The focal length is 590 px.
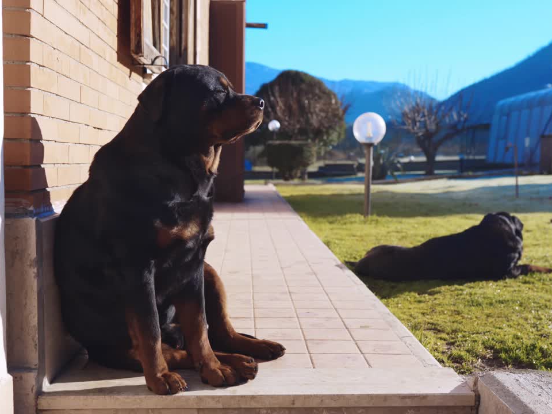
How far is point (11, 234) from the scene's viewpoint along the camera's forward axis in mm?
2240

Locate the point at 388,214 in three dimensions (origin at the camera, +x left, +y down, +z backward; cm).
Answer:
(-230, 16, -1190)

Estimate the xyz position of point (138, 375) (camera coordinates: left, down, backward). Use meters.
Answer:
(0.60, 0.74, -2.56)

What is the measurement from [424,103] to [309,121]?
9206 mm

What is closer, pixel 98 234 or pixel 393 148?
pixel 98 234

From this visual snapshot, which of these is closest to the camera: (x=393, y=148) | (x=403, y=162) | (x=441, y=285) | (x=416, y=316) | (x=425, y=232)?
(x=416, y=316)

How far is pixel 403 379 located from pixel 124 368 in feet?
4.06

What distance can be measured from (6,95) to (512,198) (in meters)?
15.1

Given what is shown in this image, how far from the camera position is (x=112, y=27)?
3545 mm

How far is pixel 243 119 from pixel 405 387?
51.0 inches

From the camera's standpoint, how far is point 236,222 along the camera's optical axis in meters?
9.18

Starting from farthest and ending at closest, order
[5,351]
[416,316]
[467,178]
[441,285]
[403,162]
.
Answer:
[403,162] → [467,178] → [441,285] → [416,316] → [5,351]

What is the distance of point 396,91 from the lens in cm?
4471

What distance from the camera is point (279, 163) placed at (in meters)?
25.8

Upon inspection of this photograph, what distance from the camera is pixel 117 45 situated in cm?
367

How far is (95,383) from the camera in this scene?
2460 millimetres

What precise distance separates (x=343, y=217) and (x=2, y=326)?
914cm

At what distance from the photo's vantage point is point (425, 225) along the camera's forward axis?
1009 cm

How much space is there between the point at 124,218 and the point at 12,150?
19.7 inches

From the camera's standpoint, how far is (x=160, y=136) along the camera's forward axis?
7.63 ft

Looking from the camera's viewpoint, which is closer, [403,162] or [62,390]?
[62,390]

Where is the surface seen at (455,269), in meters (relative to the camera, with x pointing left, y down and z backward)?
(-1.72, 0.61, -5.64)

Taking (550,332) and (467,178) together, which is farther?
(467,178)
